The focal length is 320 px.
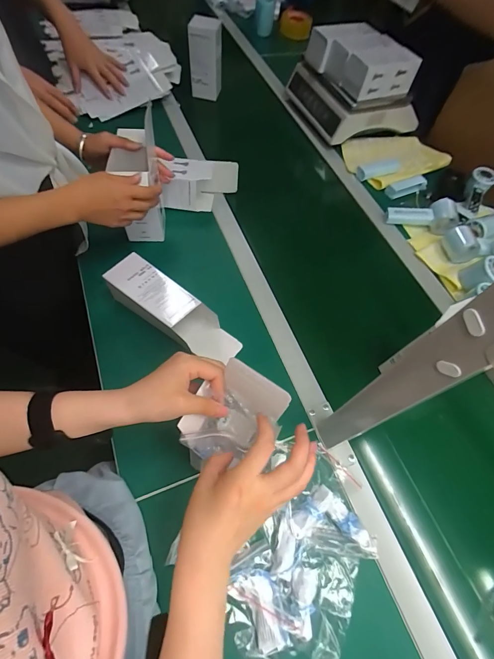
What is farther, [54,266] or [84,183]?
[54,266]

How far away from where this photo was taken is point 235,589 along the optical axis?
15.89 inches

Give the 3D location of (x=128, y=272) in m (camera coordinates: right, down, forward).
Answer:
(-0.202, -0.098, 0.553)

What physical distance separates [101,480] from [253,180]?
3.563 ft

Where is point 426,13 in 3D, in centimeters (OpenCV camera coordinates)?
(45.6, -80.4, 82.7)

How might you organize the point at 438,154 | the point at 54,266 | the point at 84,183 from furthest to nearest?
the point at 438,154 → the point at 54,266 → the point at 84,183

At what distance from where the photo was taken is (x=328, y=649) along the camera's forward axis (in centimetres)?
37.8

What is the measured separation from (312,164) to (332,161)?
272mm

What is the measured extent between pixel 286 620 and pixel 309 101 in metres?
1.135

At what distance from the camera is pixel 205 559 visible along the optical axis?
25.9cm

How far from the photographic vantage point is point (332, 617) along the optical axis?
1.299 feet

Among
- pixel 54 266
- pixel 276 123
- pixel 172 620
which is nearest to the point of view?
pixel 172 620

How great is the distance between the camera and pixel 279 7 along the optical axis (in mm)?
1322

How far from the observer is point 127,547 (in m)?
0.371

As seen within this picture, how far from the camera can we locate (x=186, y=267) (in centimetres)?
74.3

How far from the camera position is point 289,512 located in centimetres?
44.7

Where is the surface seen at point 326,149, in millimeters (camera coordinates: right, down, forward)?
(221, -500, 904)

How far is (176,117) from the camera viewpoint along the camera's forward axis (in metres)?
0.938

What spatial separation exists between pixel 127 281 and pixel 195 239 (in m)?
0.236

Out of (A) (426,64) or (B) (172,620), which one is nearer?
(B) (172,620)

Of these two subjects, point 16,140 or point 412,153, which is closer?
point 16,140

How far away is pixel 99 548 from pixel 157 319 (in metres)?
0.309

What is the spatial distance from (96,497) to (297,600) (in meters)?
0.280
